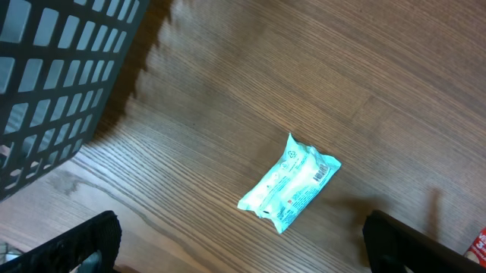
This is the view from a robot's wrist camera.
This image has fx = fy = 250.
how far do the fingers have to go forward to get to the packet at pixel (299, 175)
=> 7.7 inches.
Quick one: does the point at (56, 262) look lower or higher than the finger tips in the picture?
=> Lower.
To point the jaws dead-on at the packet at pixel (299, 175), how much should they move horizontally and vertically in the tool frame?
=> 2.9 inches right, then 4.5 inches down.
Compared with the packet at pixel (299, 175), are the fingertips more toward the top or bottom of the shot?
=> Bottom.
